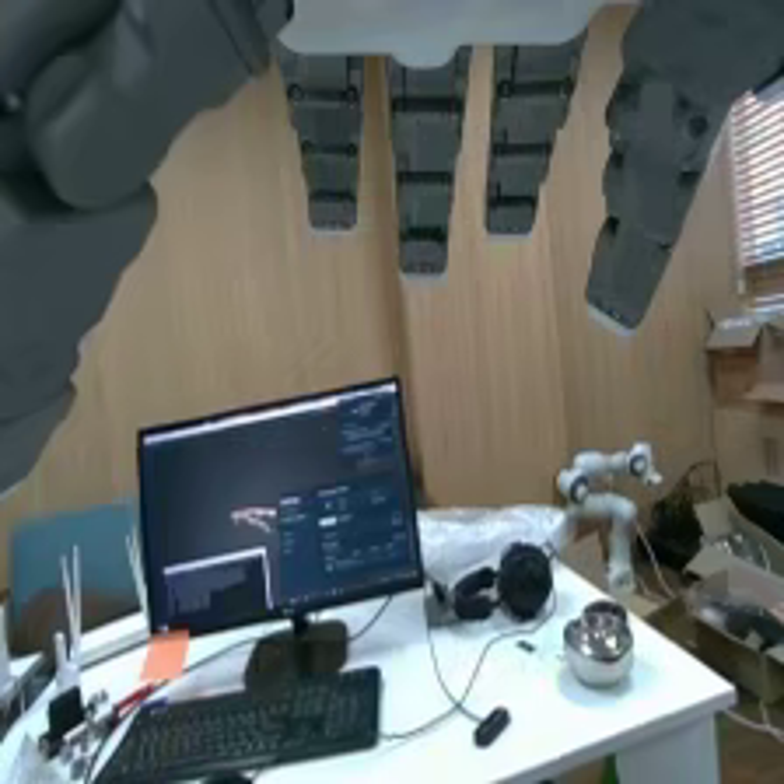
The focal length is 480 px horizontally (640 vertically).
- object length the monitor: 54.3 cm
